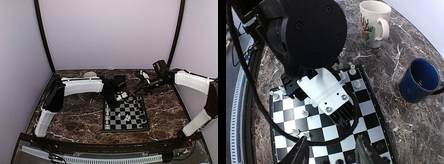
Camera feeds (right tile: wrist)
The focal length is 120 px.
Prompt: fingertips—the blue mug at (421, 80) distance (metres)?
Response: 0.294

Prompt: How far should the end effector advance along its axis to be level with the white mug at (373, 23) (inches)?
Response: 10.2

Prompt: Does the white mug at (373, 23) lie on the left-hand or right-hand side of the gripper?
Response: right

